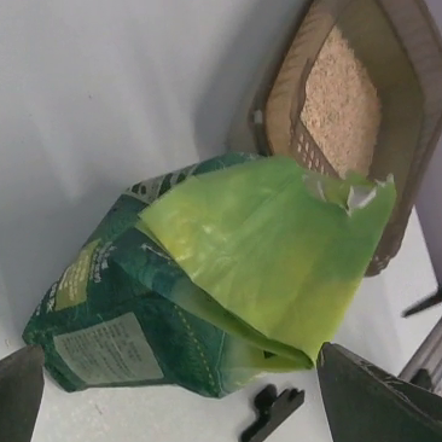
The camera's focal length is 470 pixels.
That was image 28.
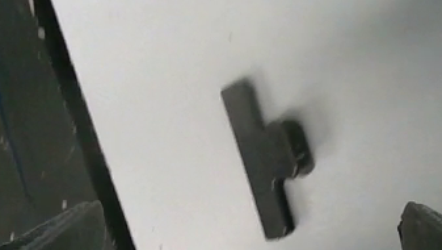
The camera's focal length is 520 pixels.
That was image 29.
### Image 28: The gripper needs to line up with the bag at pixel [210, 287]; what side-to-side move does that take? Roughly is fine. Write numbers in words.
Fourteen millimetres to the right.

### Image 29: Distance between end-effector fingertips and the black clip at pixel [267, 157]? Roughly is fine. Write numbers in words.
One hundred sixty-five millimetres.

